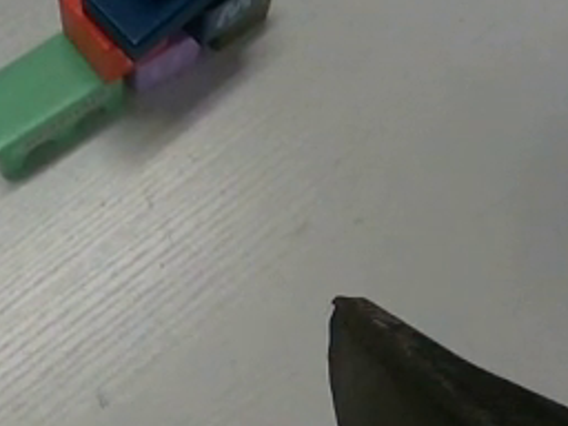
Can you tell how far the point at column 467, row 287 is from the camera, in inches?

Approx. 14.4 in.

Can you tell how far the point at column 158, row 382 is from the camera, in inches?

Approx. 13.2 in.

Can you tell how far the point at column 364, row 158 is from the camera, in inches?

Approx. 14.6 in.

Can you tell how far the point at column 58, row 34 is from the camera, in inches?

Approx. 13.1 in.

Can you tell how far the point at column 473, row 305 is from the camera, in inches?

Approx. 14.3 in.

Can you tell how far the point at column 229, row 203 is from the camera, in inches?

Approx. 14.1 in.

